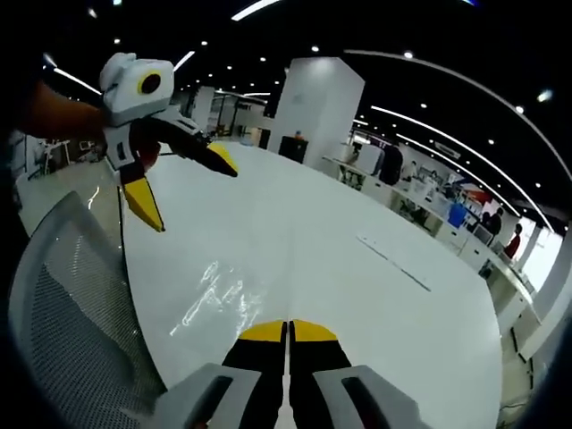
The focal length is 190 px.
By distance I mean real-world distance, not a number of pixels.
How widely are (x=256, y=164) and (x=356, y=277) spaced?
2.783ft

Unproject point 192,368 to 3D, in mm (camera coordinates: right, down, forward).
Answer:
(-110, 165, 157)

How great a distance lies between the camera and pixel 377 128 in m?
4.610

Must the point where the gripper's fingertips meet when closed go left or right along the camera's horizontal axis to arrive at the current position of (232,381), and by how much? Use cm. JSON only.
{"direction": "left", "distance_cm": 3.0}

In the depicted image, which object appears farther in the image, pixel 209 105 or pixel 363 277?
pixel 209 105

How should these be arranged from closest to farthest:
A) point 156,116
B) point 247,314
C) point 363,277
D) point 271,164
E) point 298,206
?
point 156,116
point 247,314
point 363,277
point 298,206
point 271,164

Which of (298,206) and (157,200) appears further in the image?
(298,206)

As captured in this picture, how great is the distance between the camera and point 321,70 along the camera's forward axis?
197.7 centimetres

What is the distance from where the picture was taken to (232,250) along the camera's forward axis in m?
0.364

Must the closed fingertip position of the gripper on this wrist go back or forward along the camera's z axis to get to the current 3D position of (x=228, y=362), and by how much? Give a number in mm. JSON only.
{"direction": "back", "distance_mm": 67}

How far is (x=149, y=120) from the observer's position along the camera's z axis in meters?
0.142

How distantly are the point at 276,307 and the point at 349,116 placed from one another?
3097 mm

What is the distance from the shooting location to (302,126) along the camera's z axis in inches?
94.52

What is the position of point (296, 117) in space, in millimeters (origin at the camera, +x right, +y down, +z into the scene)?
(136, -1599, 2421)

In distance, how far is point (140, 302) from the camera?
199mm

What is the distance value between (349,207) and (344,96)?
8.040 feet

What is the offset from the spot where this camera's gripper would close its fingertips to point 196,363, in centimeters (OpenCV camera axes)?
(-11.9, 10.6, 3.7)

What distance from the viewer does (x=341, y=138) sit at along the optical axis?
2.652 m

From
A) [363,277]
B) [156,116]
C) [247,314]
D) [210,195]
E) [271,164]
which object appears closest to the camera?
[156,116]

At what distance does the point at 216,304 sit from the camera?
25.1cm

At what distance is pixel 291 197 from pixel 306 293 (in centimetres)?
44.5

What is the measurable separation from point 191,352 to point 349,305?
0.274 meters

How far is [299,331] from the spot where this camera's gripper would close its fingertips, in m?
0.039

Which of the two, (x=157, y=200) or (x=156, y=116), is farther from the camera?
(x=157, y=200)

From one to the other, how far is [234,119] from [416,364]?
5.718 m

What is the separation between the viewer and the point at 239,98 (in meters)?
4.376

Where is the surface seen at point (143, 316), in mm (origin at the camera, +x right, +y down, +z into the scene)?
(-196, 122, 184)
